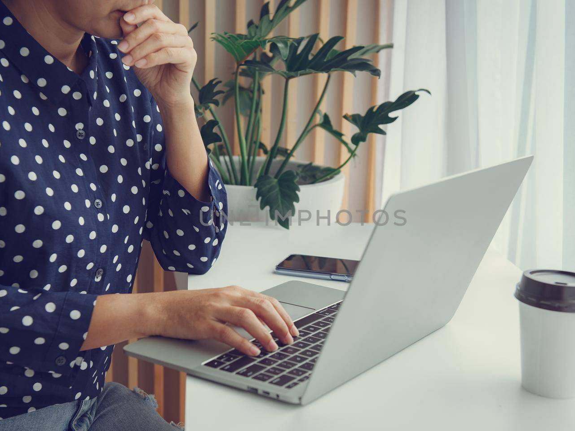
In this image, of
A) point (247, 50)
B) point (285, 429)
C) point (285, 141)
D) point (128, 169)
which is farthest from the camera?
point (285, 141)

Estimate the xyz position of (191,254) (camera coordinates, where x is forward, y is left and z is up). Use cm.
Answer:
(95, 16, -6)

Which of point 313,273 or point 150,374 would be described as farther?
point 150,374

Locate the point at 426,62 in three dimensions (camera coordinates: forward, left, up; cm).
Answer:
(174, -42, 46)

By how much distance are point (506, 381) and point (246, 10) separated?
4.93 ft

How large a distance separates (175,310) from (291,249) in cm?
46

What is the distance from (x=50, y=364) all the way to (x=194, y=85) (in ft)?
4.20

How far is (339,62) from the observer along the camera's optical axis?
141 centimetres

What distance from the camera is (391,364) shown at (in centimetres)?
64

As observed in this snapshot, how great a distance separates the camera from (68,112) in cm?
83

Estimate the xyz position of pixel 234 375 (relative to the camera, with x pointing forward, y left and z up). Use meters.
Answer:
(0.58, 0.05, -0.16)

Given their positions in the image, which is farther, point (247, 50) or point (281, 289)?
point (247, 50)

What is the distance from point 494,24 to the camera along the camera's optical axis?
1357 mm

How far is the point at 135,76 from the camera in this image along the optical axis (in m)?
0.98

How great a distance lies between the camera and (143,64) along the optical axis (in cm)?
82

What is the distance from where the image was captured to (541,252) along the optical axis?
110cm

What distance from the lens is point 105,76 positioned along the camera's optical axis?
3.04 feet

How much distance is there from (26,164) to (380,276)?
1.56ft

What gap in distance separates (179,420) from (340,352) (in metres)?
1.50

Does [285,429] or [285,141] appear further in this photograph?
[285,141]

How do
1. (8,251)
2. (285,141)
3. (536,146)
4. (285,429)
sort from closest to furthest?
(285,429) < (8,251) < (536,146) < (285,141)

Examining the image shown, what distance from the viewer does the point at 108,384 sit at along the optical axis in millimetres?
957

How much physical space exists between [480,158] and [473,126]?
13cm
